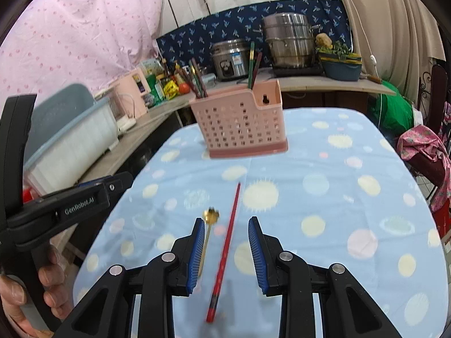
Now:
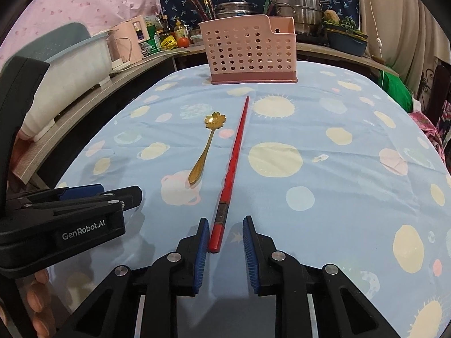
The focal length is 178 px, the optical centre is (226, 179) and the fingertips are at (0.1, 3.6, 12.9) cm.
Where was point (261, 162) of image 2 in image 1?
[243, 261]
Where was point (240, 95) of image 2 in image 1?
[233, 180]
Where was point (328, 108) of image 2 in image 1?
[309, 191]
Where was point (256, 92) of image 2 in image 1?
[247, 176]
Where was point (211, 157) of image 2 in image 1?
[208, 254]
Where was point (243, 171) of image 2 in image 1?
[230, 269]
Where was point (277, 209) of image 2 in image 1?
[252, 300]
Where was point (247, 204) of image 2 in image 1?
[231, 296]
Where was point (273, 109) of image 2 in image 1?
[259, 199]
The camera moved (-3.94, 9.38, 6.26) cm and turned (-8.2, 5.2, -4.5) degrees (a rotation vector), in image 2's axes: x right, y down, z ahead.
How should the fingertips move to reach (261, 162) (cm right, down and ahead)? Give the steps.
Same point in image 1: (243, 261)
Lens distortion: too large to triangulate
Estimated depth ≈ 16.9 cm
Right of the camera = (x - centre x) * depth / focal length = (261 - 226) * 16.9 / 178 = 3.3 cm
Down from the camera = (y - centre y) * depth / focal length = (162 - 179) * 16.9 / 178 = -1.6 cm
Offset = (right, down, depth) - fingertips = (3.3, -1.6, 16.9) - (0.1, 3.6, 12.9) = (3.2, -5.2, 4.0) cm
If I closed now, would that point be between the fingertips? no
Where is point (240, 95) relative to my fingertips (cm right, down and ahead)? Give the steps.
Same point in image 1: (233, 180)
Lens distortion: too large to triangulate
Estimated depth ≈ 27.5 cm
Right of the camera ≈ 2.5 cm
Down from the camera ≈ -14.2 cm
Offset = (right, down, depth) - fingertips = (2.5, -14.2, 27.5) - (0.1, 3.6, 12.9) = (2.4, -17.8, 14.6) cm
If I closed now, would that point be between the fingertips? no
